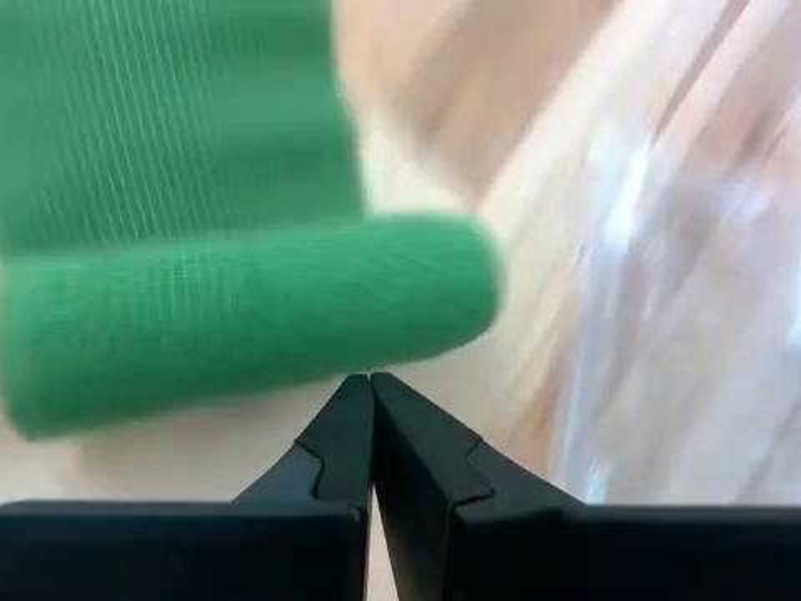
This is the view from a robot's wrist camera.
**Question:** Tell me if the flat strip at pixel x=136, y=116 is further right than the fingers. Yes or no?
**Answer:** No

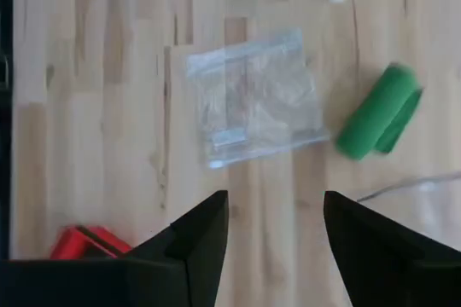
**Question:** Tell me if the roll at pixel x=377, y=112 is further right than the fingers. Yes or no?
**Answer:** Yes

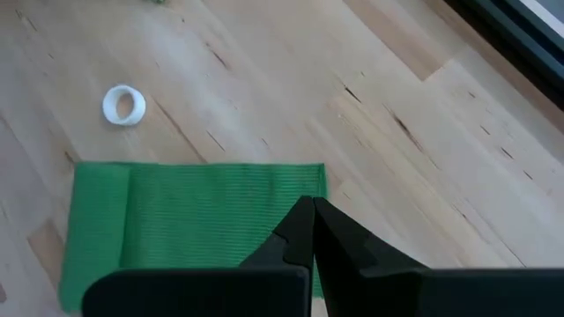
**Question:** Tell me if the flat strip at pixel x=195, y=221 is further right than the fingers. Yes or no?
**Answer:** No

